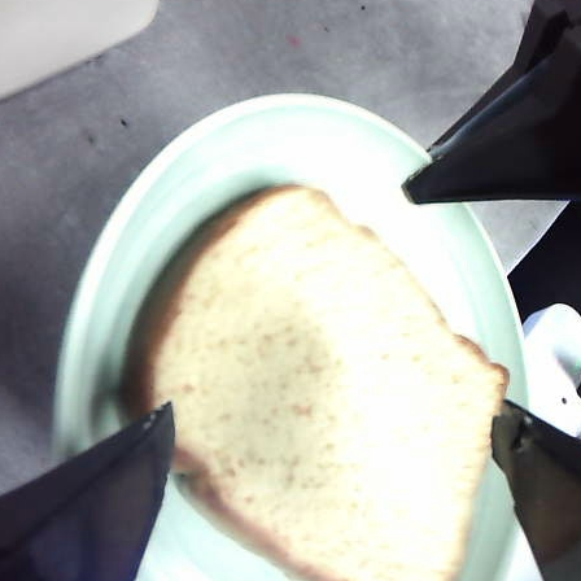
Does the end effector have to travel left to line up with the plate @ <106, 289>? Yes.
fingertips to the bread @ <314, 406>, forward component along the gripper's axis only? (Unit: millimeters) 29
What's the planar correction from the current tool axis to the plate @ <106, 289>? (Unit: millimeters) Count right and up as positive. [-55, 25]
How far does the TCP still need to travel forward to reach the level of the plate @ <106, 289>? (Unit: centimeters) 1.9
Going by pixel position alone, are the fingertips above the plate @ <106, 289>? No.
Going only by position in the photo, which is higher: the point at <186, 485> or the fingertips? The fingertips.
